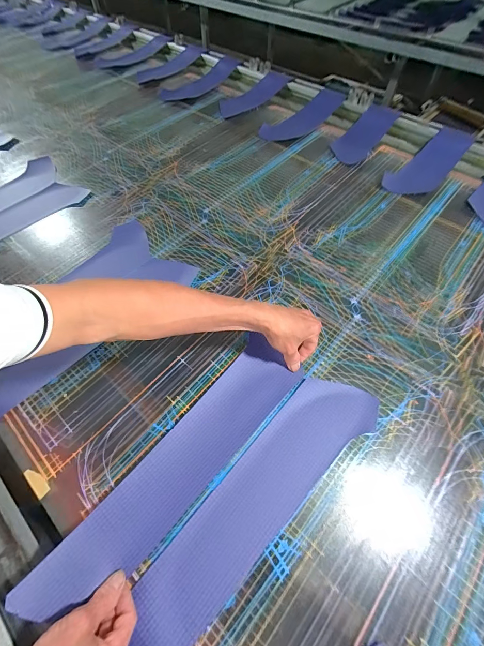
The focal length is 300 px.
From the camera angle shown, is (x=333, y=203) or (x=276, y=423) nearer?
(x=276, y=423)

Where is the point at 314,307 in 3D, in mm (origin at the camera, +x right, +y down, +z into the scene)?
(135, -29, 561)

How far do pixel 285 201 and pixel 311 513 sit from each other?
0.615 m

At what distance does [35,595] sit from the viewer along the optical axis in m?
0.318

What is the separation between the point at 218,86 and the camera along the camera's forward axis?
3.301 feet

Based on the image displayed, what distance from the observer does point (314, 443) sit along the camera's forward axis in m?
0.442

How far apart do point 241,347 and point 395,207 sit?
49.0cm

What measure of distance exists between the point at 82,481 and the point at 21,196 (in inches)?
27.95

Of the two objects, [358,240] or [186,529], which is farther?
[358,240]

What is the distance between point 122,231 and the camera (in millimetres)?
649

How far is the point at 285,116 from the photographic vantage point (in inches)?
34.42

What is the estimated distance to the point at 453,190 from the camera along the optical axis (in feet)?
2.343

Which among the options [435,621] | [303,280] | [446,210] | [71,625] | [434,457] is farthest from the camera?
[446,210]

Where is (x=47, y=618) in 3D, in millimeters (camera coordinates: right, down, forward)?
(-202, 307, 312)

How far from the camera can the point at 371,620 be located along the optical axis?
347 mm

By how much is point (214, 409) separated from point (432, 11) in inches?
73.56

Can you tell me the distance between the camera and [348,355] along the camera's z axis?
1.673 feet

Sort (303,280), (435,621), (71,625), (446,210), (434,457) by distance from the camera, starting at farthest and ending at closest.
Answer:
(446,210) > (303,280) > (434,457) > (435,621) > (71,625)

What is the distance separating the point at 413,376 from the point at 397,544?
0.231 metres

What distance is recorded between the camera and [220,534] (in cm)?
38.6

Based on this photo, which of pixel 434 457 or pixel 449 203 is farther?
pixel 449 203

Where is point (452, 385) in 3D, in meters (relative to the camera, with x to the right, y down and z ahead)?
(0.329, 0.097, 0.484)

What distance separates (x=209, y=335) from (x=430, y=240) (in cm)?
50.2
